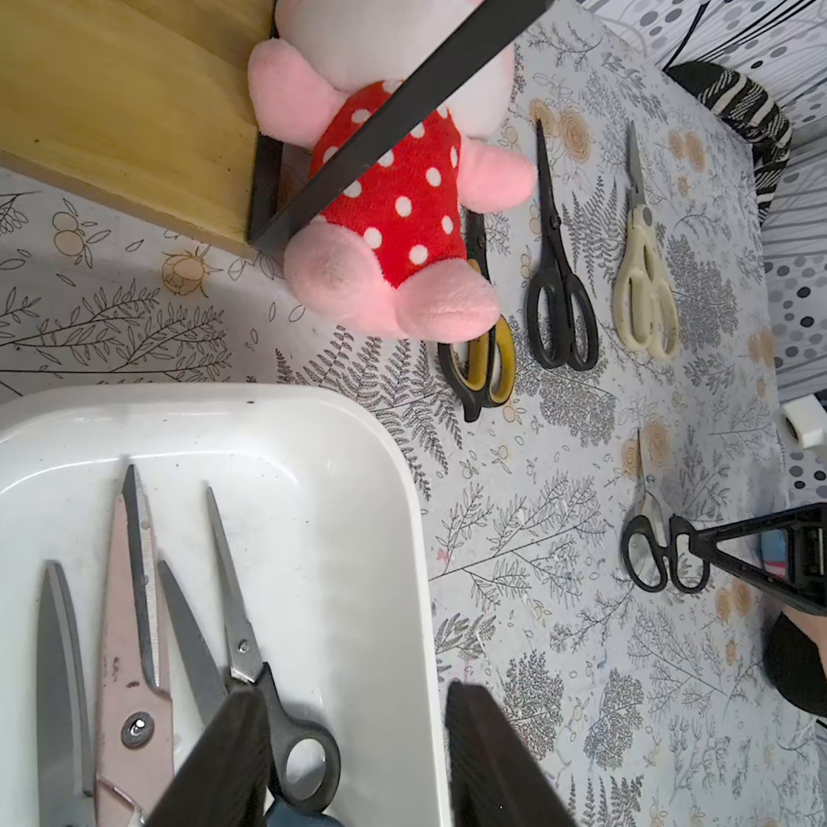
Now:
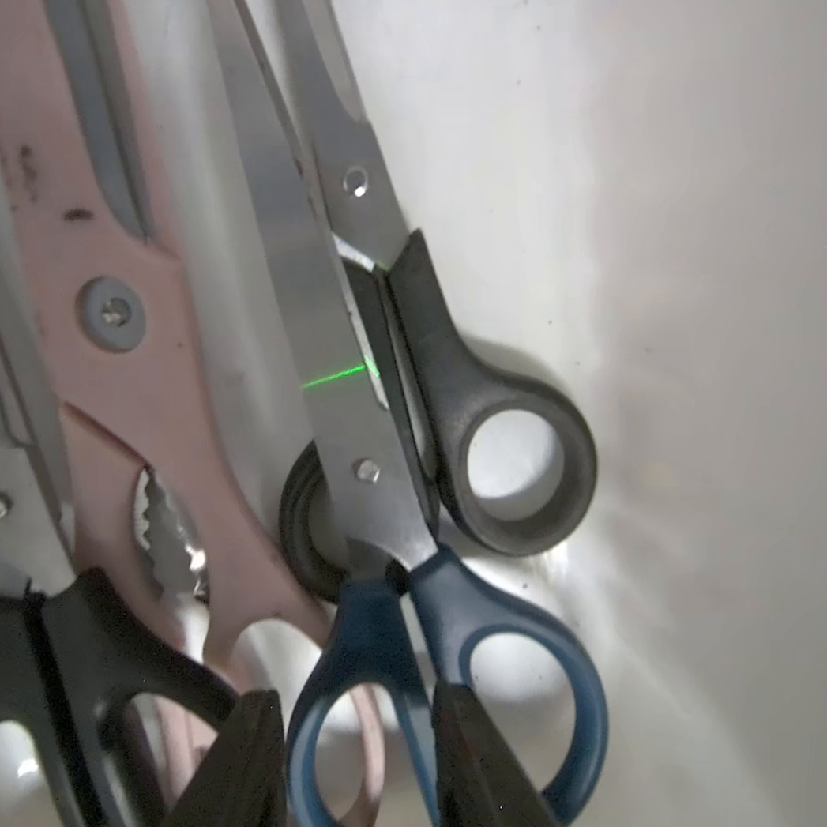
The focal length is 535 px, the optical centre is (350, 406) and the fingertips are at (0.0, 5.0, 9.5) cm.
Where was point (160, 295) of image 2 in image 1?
[161, 717]
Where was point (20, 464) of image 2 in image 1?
[86, 806]
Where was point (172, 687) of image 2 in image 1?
out of view
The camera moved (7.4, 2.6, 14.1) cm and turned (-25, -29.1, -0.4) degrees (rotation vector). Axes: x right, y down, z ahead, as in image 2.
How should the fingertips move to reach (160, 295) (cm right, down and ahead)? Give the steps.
Same point in image 1: (161, 717)
Lens distortion: small
Corrected for the turn = (161, 717) rotated by (25, 29.1, 0.4) degrees = (450, 444)
Disparity in x = 450 - 160 = 290 px
Pixels from centre = 450 - 350 = 100 px
Depth = (focal length * move right - pixels from centre * move ahead) / disparity = (535 * 7.4 - 100 * 14.1) / 290 = (3959 - 1410) / 290 = 2549 / 290 = 8.8 cm
Right of the camera = (x - centre x) * depth / focal length = (160 - 350) * 8.8 / 535 = -3.1 cm
Down from the camera = (y - centre y) * depth / focal length = (295 - 406) * 8.8 / 535 = -1.8 cm
From the fingertips = (right, down, depth) - fingertips = (-3.1, -1.8, 8.8) - (0.0, 5.0, 9.5) = (-3.1, -6.8, -0.7) cm
Between the fingers? no
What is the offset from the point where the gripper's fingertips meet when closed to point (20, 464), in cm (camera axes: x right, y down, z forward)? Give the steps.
Same point in image 1: (86, 806)
Lens distortion: small
Corrected for the turn = (86, 806) rotated by (25, 29.1, 0.4) degrees = (397, 495)
Disparity in x = 397 - 20 = 377 px
Pixels from centre = 397 - 350 = 47 px
Depth = (focal length * move right - pixels from centre * move ahead) / disparity = (535 * 7.4 - 47 * 14.1) / 377 = (3959 - 662.7) / 377 = 3296.3 / 377 = 8.7 cm
Right of the camera = (x - centre x) * depth / focal length = (20 - 350) * 8.7 / 535 = -5.4 cm
Down from the camera = (y - centre y) * depth / focal length = (464 - 406) * 8.7 / 535 = 0.9 cm
From the fingertips = (right, down, depth) - fingertips = (-5.4, 0.9, 8.7) - (0.0, 5.0, 9.5) = (-5.4, -4.1, -0.8) cm
Between the fingers? no
